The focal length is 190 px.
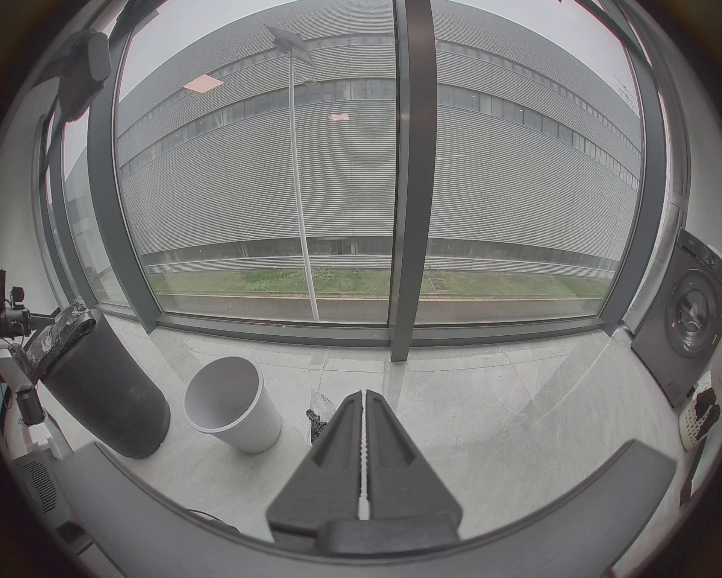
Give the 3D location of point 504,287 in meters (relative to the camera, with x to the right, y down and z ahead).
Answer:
(0.632, -0.010, 0.741)

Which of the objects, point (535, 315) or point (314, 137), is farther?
point (535, 315)

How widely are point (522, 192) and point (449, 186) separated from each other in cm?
30.0

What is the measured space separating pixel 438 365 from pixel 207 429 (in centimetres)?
76.9

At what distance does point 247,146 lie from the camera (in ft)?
1.702

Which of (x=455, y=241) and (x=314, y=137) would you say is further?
(x=455, y=241)

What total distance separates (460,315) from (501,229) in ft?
1.334

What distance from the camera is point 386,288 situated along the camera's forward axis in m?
0.776

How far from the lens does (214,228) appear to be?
0.672 metres

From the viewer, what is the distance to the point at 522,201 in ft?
1.819

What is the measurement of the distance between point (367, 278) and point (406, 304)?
21.8cm

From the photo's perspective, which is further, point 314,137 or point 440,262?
point 440,262

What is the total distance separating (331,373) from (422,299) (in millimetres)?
470

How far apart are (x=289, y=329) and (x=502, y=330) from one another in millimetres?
995

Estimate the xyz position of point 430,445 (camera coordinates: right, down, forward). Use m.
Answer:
(0.206, 0.455, 0.462)

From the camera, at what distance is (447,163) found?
20.70 inches

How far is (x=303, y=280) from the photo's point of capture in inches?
30.67

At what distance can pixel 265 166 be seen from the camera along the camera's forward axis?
0.558m

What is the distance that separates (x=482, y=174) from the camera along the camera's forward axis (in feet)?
1.735

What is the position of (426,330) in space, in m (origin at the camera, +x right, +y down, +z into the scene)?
(0.290, 0.178, 0.831)

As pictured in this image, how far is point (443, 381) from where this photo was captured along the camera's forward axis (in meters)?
0.655
